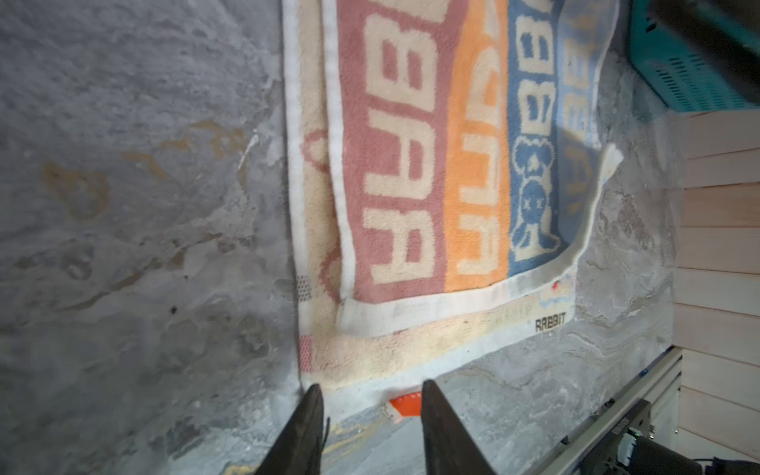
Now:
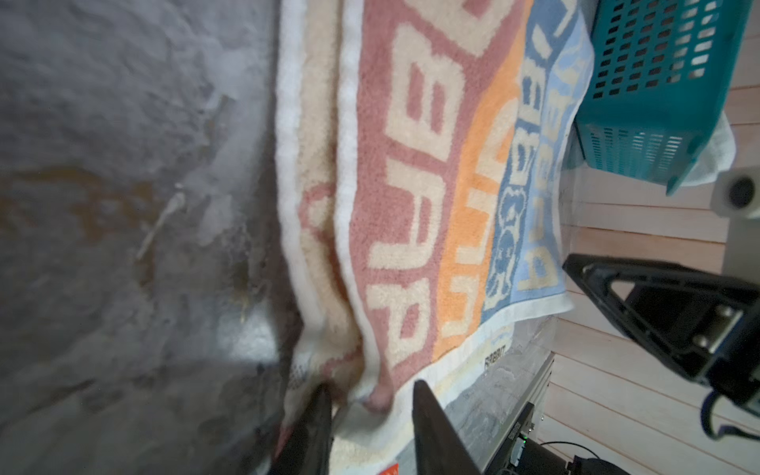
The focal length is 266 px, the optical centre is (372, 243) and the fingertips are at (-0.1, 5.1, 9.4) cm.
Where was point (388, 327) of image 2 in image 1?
[393, 248]
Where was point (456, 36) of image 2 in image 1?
[418, 12]
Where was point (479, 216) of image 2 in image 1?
[479, 158]
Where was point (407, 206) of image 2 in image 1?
[392, 144]
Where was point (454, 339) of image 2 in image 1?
[475, 278]
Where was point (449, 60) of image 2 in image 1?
[417, 31]
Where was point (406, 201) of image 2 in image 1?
[391, 140]
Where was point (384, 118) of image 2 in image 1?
[364, 81]
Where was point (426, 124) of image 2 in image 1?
[405, 82]
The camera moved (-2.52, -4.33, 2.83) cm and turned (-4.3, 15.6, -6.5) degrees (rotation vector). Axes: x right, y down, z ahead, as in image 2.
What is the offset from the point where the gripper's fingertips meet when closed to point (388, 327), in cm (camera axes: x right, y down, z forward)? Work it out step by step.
In image 1: (393, 248)
Lens distortion: small
Without the rotation = (393, 248) rotated by (4.3, -15.6, 6.5) degrees = (320, 226)
Parallax in y = 226 - 327 = -101 px
Pixels from centre = 226 - 243 = -17 px
Depth = (focal length * move down - pixels from centre * move ahead) / parallax = (266 * (-4.33) - (-17) * 2.83) / (-101) = (-1151.78 - (-48.11)) / (-101) = -1103.67 / (-101) = 10.9 cm
Right of the camera ≈ 0.6 cm
Down from the camera ≈ 3.2 cm
Offset = (right, down, depth) - fingertips = (0.6, 3.2, 10.9) - (-0.1, 5.1, 9.4) = (0.7, -1.9, 1.5) cm
Between the fingers? no
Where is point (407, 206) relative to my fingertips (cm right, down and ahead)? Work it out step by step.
In image 1: (392, 144)
Lens distortion: small
Without the rotation = (392, 144) rotated by (4.3, -15.6, 6.5) degrees = (331, 118)
Parallax in y = 118 - 206 = -88 px
Pixels from centre = 118 - 243 = -125 px
Depth = (focal length * move down - pixels from centre * move ahead) / parallax = (266 * (-4.33) - (-125) * 2.83) / (-88) = (-1151.78 - (-353.75)) / (-88) = -798.03 / (-88) = 9.1 cm
Right of the camera = (x - centre x) * depth / focal length = (407 - 372) * 9.1 / 266 = 1.2 cm
Down from the camera = (y - centre y) * depth / focal length = (206 - 243) * 9.1 / 266 = -1.3 cm
Offset = (right, down, depth) - fingertips = (1.2, -1.3, 9.1) - (-0.1, 5.1, 9.4) = (1.3, -6.4, -0.3) cm
Between the fingers? no
